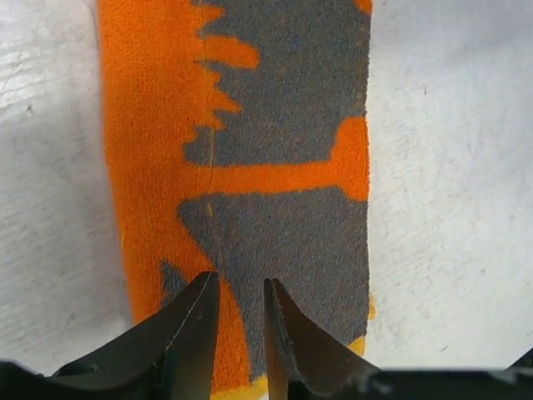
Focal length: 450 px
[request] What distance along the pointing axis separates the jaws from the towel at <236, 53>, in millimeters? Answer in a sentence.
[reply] Projected onto the approach axis, the distance from the fingertips to the towel at <236, 53> comes to 92 mm.
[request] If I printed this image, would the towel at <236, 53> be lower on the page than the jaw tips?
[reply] No.
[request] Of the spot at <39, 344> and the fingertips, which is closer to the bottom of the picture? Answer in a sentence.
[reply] The spot at <39, 344> is closer to the bottom edge than the fingertips.
